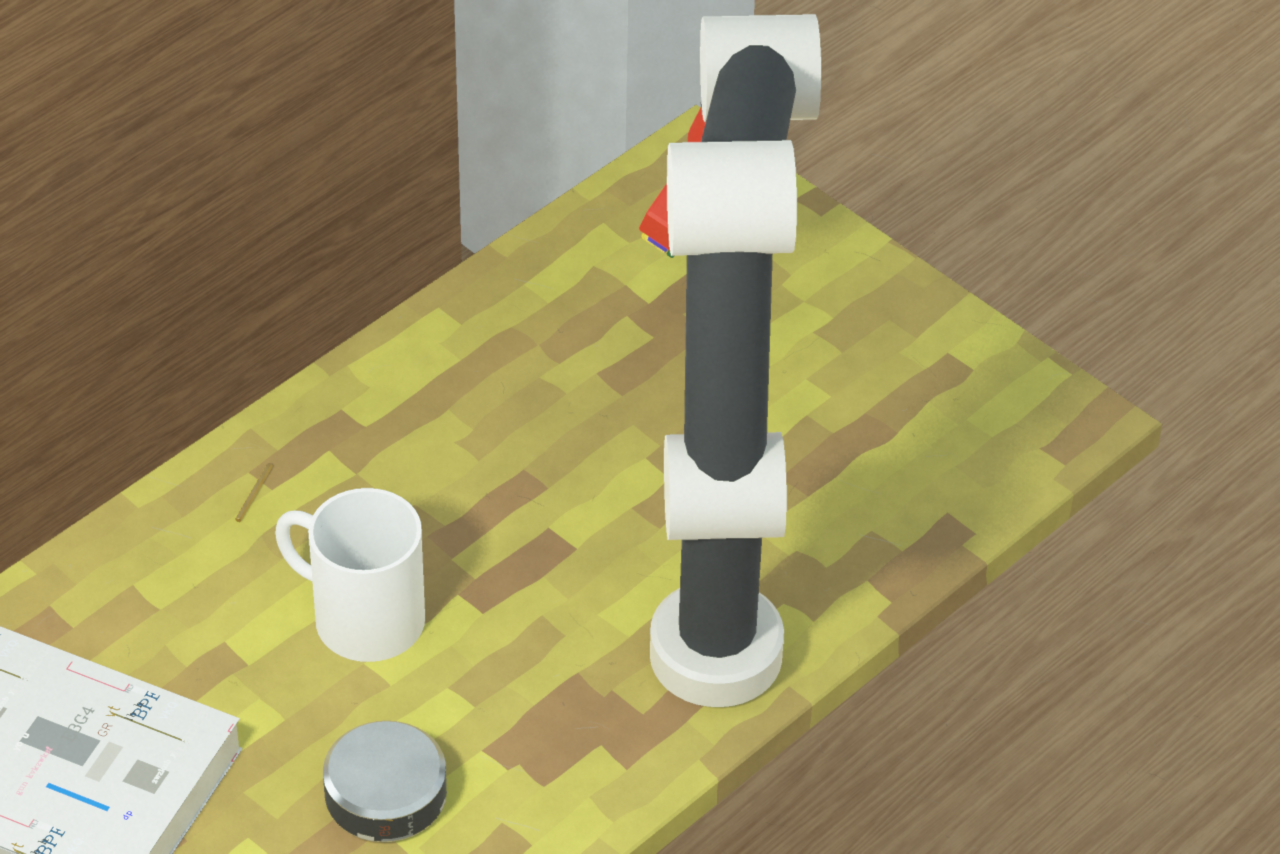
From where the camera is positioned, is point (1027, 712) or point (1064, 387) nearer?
point (1064, 387)

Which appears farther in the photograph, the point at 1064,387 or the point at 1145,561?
the point at 1145,561

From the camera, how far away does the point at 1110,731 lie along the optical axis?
362.2 centimetres

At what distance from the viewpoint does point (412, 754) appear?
2.526 meters

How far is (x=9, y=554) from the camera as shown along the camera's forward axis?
10.539ft

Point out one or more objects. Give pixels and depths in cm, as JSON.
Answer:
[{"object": "can", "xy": [385, 781], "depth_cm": 251.0}, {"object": "mug", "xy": [362, 572], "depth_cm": 255.3}]

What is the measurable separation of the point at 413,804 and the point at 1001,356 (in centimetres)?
63.7

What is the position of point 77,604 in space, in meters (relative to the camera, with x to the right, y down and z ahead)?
(-0.410, 0.129, 2.657)

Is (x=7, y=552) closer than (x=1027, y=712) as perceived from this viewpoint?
Yes

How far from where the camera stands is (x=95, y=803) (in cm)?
249.4

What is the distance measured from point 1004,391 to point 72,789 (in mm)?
790

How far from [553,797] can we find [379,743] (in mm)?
128

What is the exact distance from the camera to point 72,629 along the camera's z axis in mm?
2641

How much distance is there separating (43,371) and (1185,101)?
65.01 inches

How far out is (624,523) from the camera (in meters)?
2.718

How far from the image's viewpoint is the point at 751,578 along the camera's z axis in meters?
2.539

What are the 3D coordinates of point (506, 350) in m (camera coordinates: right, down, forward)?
(-0.104, -0.060, 2.836)

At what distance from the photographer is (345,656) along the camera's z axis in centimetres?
262.7
